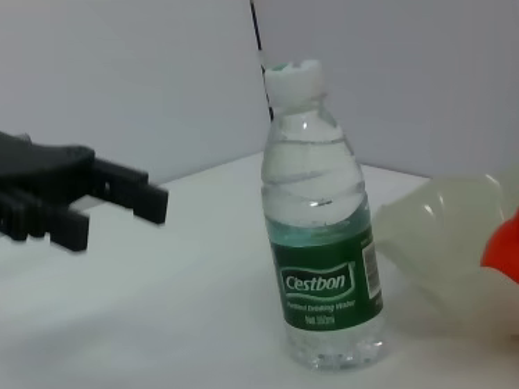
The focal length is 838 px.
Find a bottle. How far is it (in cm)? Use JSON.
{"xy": [322, 244], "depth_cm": 46.9}
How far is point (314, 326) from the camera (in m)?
0.487
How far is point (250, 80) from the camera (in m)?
1.012
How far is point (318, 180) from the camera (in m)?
0.463
